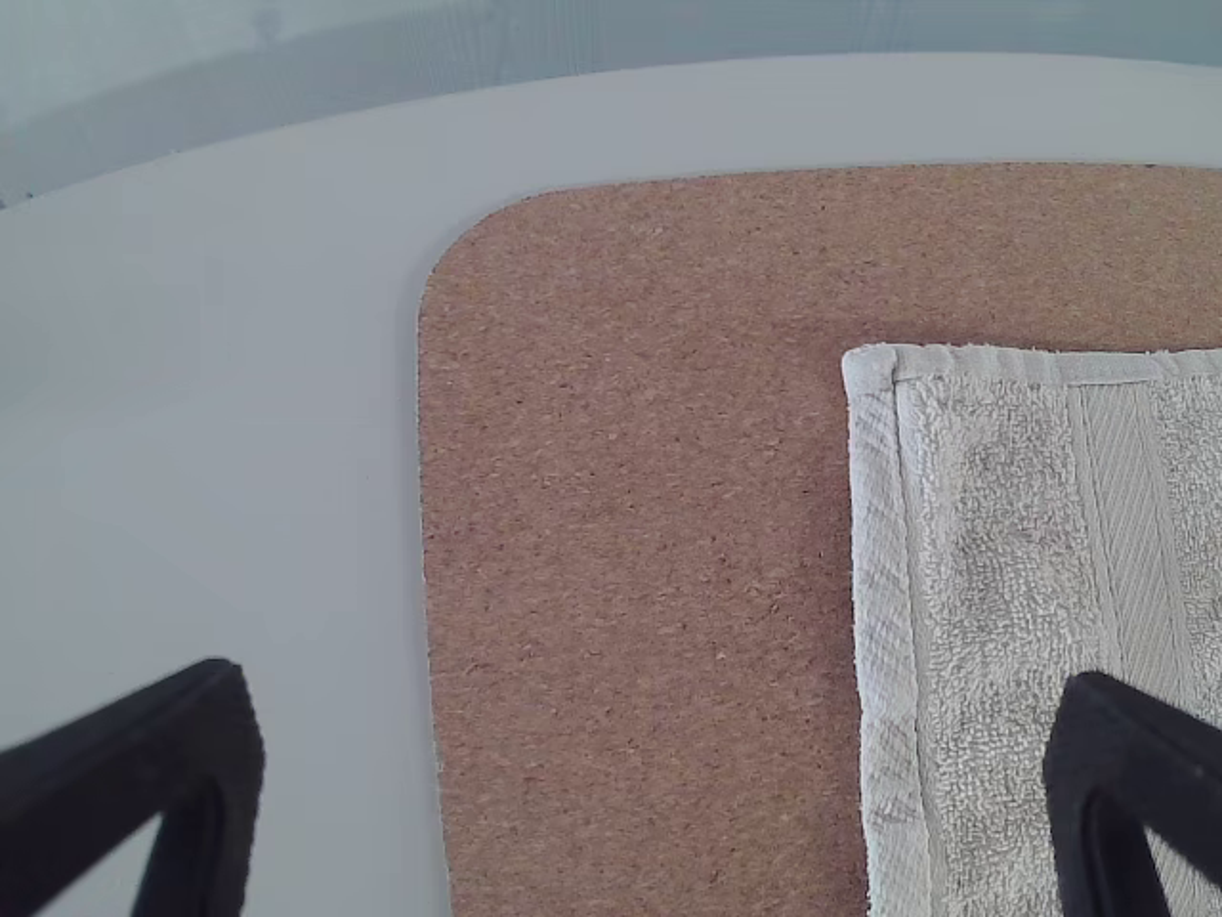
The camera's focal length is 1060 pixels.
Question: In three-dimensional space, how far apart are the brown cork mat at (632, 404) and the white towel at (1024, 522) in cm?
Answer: About 9.9 cm, straight-line.

